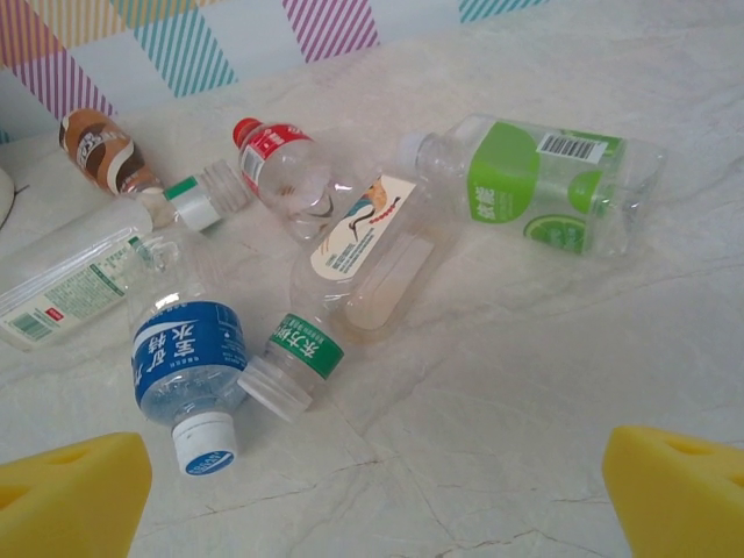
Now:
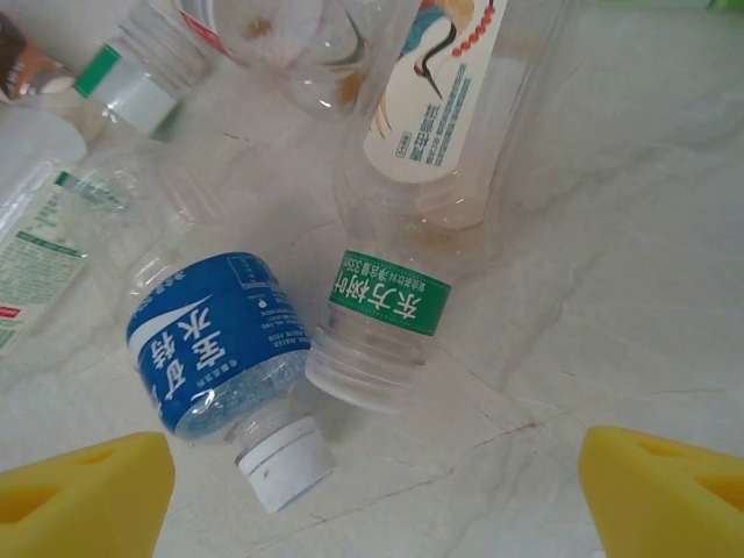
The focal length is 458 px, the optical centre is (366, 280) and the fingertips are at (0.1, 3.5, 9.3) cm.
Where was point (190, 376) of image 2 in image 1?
[167, 359]
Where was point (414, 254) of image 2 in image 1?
[325, 323]
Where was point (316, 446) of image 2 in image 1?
[227, 432]
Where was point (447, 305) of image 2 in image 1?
[339, 365]
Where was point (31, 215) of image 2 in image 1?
[105, 256]
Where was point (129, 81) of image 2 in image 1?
[196, 199]
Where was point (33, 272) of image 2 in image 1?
[86, 293]
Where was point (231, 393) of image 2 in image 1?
[187, 379]
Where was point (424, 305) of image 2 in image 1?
[320, 352]
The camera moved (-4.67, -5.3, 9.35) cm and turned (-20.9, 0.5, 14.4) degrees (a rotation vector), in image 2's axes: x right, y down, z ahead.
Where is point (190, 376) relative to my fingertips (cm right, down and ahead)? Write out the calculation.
In image 1: (167, 359)
Lens distortion: small
With the camera's turn undone = (167, 359) rotated by (20.9, -0.5, -14.4) degrees = (170, 239)
Parallax in y = 239 - 376 = -137 px
Pixels from centre = 239 - 280 = -41 px
Depth = (focal length * move down - pixels from centre * move ahead) / parallax = (458 * (-5.3) - (-41) * 9.35) / (-137) = (-2427.4 - (-383.35)) / (-137) = -2044.05 / (-137) = 14.9 cm
Right of the camera = (x - centre x) * depth / focal length = (190 - 366) * 14.9 / 458 = -5.7 cm
Down from the camera = (y - centre y) * depth / focal length = (376 - 280) * 14.9 / 458 = 3.1 cm
From the fingertips = (right, down, depth) - fingertips = (-5.7, 3.1, 14.9) - (0.1, 3.5, 9.3) = (-5.8, -0.4, 5.6) cm
Between the fingers? no
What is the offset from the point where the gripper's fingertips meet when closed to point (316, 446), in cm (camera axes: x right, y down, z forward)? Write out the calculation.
In image 1: (227, 432)
Lens distortion: small
With the camera's turn undone = (227, 432) rotated by (20.9, -0.5, -14.4) degrees = (251, 290)
Parallax in y = 290 - 446 = -156 px
Pixels from centre = 290 - 280 = 10 px
Depth = (focal length * move down - pixels from centre * move ahead) / parallax = (458 * (-5.3) - 10 * 9.35) / (-156) = (-2427.4 - 93.5) / (-156) = -2520.9 / (-156) = 16.2 cm
Right of the camera = (x - centre x) * depth / focal length = (316 - 366) * 16.2 / 458 = -1.8 cm
Down from the camera = (y - centre y) * depth / focal length = (446 - 280) * 16.2 / 458 = 5.9 cm
From the fingertips = (right, down, depth) - fingertips = (-1.8, 5.9, 16.2) - (0.1, 3.5, 9.3) = (-1.9, 2.4, 6.9) cm
Between the fingers? no
